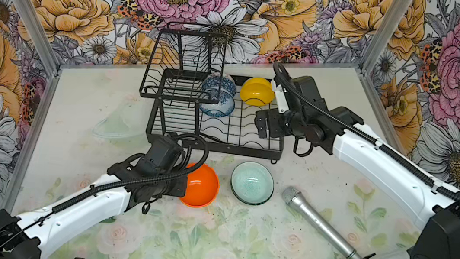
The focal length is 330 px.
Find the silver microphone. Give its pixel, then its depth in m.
(292, 194), 0.879 m
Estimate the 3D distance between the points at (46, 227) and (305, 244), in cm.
64.7
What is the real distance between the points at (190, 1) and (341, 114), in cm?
65.0
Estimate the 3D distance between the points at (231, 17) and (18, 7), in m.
0.683
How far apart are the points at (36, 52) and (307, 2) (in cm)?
94.6
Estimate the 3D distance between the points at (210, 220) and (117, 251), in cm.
24.7
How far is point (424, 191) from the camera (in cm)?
45.7
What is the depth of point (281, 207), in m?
0.903
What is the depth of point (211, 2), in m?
1.073
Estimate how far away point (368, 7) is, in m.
1.095
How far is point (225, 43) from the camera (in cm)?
121.2
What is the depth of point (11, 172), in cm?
101.0
